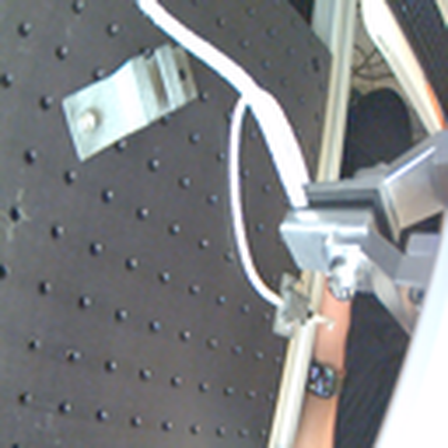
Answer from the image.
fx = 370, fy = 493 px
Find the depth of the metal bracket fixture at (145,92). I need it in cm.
19.8 cm

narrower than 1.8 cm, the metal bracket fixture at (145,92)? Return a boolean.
false

